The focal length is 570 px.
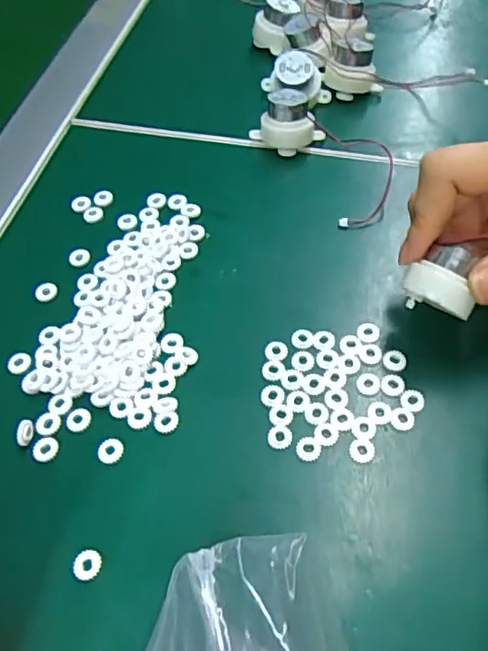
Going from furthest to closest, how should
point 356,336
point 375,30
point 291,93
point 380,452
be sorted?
point 375,30
point 291,93
point 356,336
point 380,452

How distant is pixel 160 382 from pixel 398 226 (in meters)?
0.152

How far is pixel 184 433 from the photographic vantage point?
25.6 centimetres

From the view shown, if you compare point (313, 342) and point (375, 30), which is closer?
point (313, 342)

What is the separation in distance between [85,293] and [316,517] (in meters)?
0.160

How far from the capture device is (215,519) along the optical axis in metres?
0.236

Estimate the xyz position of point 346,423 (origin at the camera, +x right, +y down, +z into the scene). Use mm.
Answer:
(45, 43, 251)

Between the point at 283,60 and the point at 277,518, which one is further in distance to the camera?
the point at 283,60

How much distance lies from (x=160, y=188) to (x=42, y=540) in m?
0.197

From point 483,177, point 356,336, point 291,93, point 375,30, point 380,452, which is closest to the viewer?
point 483,177

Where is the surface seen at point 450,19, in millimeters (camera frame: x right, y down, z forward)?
(149, -220, 401)

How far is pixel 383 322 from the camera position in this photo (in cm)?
27.7

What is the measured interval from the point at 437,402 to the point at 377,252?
86mm

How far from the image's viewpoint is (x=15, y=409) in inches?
10.66

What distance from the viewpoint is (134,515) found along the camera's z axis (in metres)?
0.241

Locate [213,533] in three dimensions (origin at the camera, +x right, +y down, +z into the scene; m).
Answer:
(-0.012, 0.083, 0.233)

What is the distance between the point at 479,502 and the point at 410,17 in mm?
340

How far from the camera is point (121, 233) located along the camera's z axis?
0.321 meters

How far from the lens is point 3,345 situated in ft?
0.951

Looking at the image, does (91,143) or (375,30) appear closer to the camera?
(91,143)

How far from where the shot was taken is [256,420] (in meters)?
0.257

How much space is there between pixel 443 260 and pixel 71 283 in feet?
0.616

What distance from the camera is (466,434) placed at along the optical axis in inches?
10.27
